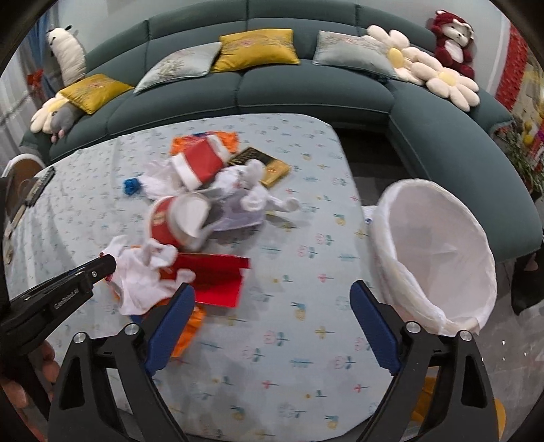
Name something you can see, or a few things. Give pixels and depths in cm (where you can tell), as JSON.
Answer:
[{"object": "gold box", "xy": [269, 163]}, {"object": "table", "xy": [296, 384], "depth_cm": 17.2}, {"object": "white-lined bin", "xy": [439, 245], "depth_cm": 33.5}]

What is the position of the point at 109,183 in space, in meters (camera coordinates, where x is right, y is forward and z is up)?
(-0.348, 0.342, 0.096)

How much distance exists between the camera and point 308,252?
0.25 metres

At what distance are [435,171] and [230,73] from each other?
94.5cm

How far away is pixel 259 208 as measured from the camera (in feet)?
0.78

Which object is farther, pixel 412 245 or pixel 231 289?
pixel 412 245

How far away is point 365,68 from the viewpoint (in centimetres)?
73.2

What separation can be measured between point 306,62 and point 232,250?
1.04 m

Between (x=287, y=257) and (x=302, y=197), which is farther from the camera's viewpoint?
(x=302, y=197)

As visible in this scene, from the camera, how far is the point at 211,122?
43.8cm

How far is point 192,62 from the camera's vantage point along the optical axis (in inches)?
28.95

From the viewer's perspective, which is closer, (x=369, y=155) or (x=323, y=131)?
(x=323, y=131)

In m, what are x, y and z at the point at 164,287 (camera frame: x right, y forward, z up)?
(-0.110, 0.188, -0.059)

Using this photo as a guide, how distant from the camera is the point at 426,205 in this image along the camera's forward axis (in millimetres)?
313

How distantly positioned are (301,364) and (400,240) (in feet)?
1.13

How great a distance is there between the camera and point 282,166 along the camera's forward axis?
0.32m

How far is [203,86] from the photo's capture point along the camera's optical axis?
28.69 inches

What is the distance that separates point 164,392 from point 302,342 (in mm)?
169
